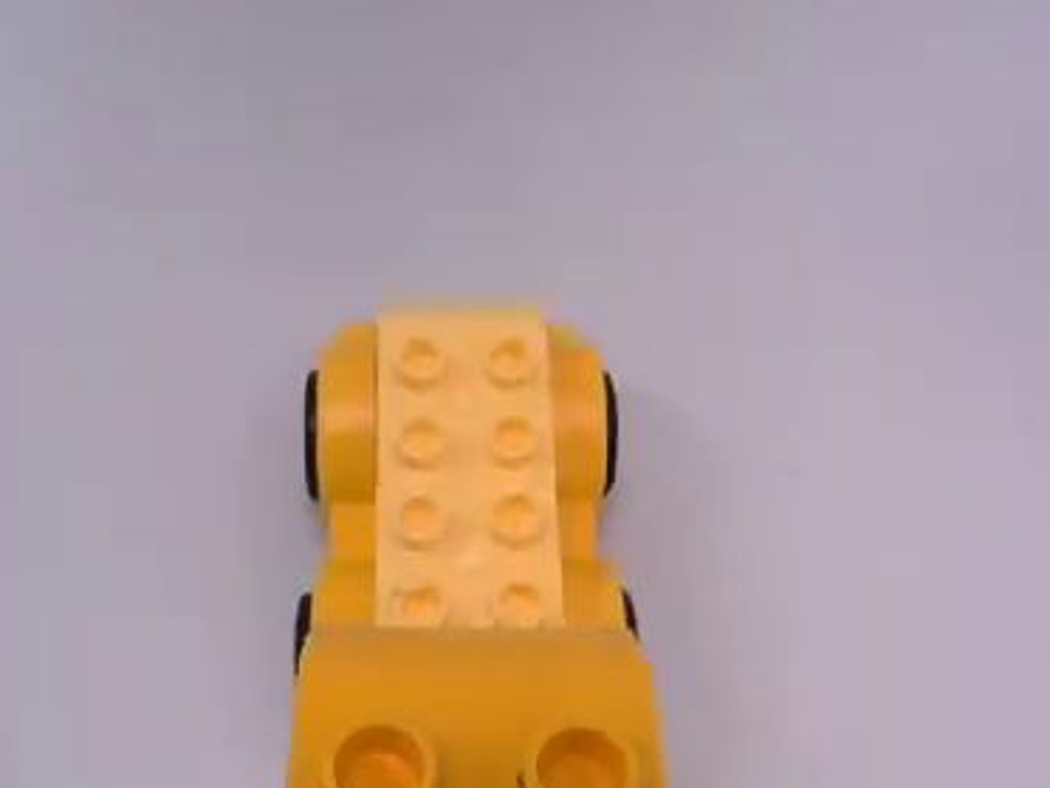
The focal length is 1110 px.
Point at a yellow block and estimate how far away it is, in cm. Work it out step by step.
Position in the image: (467, 492)
Endpoints: (376, 468), (554, 468)
Size in the image = 554 - 376 = 178 px
True size ~ 3.1 cm
Distance from the camera = focal length * true size / size in the image = 1110 * 3.1 / 178 = 19.3 cm
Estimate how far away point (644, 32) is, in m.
0.29
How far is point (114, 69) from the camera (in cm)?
27.9
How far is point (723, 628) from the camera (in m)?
0.23
